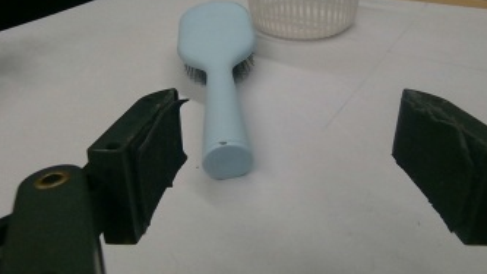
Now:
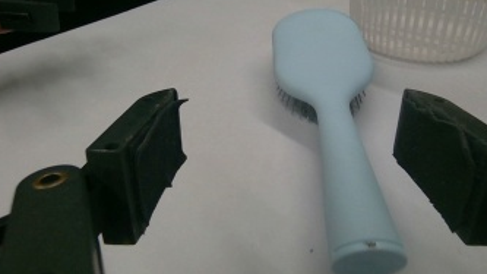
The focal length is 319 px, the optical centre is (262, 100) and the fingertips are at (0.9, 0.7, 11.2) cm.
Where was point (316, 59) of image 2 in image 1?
[210, 36]
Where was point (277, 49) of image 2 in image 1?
[181, 31]
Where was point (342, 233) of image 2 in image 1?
[208, 141]
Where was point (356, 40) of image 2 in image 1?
[244, 21]
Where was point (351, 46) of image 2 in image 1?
[239, 26]
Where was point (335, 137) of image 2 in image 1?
[214, 87]
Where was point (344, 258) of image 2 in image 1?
[208, 155]
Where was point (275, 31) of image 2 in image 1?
[182, 18]
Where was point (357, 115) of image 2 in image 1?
[246, 79]
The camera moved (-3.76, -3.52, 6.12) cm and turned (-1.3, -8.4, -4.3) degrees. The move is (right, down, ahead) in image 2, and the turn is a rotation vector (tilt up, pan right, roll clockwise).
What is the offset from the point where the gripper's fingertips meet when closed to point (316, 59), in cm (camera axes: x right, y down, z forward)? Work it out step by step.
Match in image 1: (210, 36)
Lens distortion: small
Without the rotation = (210, 36) rotated by (1.3, 8.4, 4.3) degrees = (262, 27)
Parallax in x = 262 − 316 = -54 px
Pixels from centre = 262 − 262 = 0 px
Depth = (focal length × move right − pixels from centre × move ahead) / parallax = (319 × (-3.76) − 0 × 6.12) / (-54) = (-1199.44 − 0) / (-54) = -1199.44 / (-54) = 22.2 cm
Right of the camera = (x − centre x) × depth / focal length = (316 − 262) × 22.2 / 319 = 3.8 cm
Down from the camera = (y − centre y) × depth / focal length = (59 − 100) × 22.2 / 319 = -2.9 cm
From the fingertips = (right, down, depth) − fingertips = (3.8, -2.9, 22.2) − (0.9, 0.7, 11.2) = (2.9, -3.6, 11.0) cm
If I closed now, would that point be between the fingertips? no
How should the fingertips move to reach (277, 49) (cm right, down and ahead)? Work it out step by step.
Match in image 1: (181, 31)
Lens distortion: small
Without the rotation = (181, 31) rotated by (1.3, 8.4, 4.3) degrees = (235, 21)
Parallax in x = 235 − 277 = -42 px
Pixels from centre = 235 − 262 = -27 px
Depth = (focal length × move right − pixels from centre × move ahead) / parallax = (319 × (-3.76) − (-27) × 6.12) / (-42) = (-1199.44 − (-165.24)) / (-42) = -1034.2 / (-42) = 24.6 cm
Right of the camera = (x − centre x) × depth / focal length = (277 − 262) × 24.6 / 319 = 1.2 cm
Down from the camera = (y − centre y) × depth / focal length = (49 − 100) × 24.6 / 319 = -3.9 cm
From the fingertips = (right, down, depth) − fingertips = (1.2, -3.9, 24.6) − (0.9, 0.7, 11.2) = (0.3, -4.6, 13.4) cm
If I closed now, would that point be between the fingertips? no
